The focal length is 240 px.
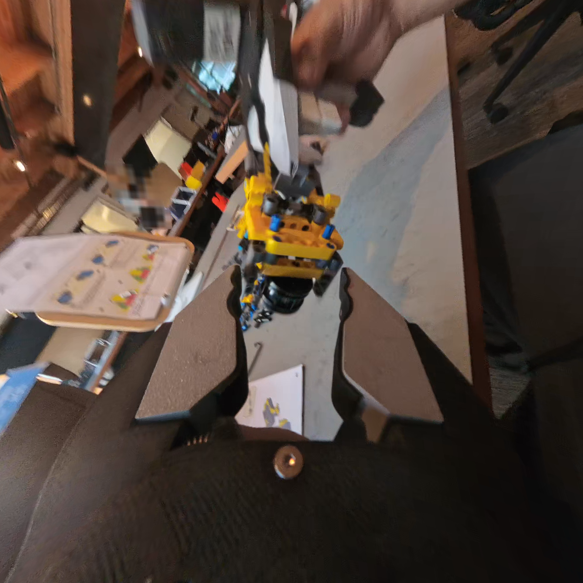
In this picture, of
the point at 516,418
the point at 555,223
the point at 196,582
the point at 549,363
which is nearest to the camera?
the point at 196,582

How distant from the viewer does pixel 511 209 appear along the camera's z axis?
0.24m

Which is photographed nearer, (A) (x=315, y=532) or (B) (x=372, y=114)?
(A) (x=315, y=532)

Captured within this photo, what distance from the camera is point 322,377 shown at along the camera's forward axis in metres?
0.20

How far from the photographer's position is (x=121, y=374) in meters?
0.07

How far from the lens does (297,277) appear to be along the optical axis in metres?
0.14

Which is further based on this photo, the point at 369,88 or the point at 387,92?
the point at 387,92

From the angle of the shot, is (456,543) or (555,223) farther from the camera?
(555,223)

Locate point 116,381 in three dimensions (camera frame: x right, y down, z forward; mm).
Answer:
(-50, 25, 69)

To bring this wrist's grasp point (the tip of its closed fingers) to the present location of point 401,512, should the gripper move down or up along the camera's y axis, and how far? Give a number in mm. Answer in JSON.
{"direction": "down", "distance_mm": 54}

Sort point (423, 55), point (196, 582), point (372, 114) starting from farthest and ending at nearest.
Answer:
point (423, 55) > point (372, 114) > point (196, 582)

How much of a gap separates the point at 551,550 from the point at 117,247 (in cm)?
82.3

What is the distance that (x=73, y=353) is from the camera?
7.728 ft

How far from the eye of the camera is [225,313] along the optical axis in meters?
0.10

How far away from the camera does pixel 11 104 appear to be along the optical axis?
3642 mm

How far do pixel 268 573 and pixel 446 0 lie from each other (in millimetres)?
332

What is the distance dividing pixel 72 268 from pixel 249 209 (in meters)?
0.64

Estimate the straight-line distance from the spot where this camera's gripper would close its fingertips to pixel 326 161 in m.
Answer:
0.33

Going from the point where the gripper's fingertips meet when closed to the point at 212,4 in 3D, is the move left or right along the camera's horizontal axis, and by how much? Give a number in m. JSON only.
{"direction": "left", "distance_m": 0.058}

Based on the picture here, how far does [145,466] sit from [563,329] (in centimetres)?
27.1

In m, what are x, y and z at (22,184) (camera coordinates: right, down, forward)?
(-5.242, -2.082, 4.758)

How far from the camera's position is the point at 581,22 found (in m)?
0.91

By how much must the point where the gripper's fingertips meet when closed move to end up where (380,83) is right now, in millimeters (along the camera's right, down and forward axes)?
(142, -316, 238)

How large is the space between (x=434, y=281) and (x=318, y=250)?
98 millimetres

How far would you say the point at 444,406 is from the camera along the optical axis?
0.06m

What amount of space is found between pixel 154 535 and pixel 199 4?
0.29 meters

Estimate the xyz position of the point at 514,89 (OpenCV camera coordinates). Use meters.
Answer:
(0.914, -0.828, 1.004)
